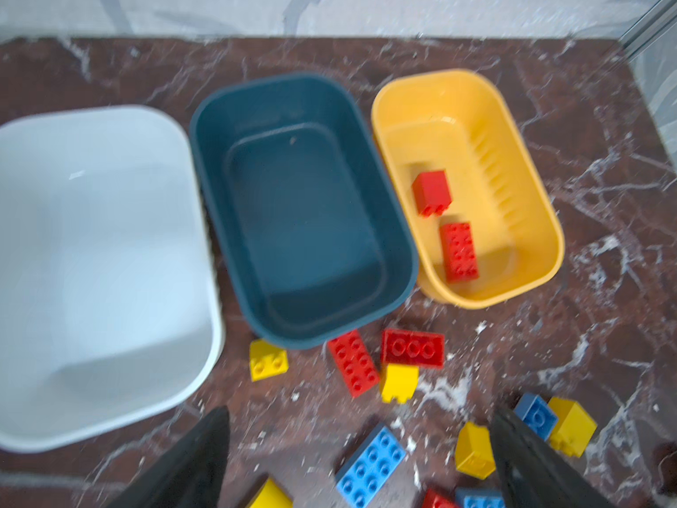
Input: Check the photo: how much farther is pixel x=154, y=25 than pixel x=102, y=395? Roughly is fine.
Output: About 5 inches
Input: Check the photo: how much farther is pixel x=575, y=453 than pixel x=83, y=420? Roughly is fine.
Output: About 2 inches
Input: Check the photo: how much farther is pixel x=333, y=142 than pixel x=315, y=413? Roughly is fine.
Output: About 3 inches
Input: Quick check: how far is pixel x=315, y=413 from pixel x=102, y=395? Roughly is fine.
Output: About 7 inches
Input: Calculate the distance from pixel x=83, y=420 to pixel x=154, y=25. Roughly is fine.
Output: About 16 inches
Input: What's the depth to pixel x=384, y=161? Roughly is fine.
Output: About 12 inches
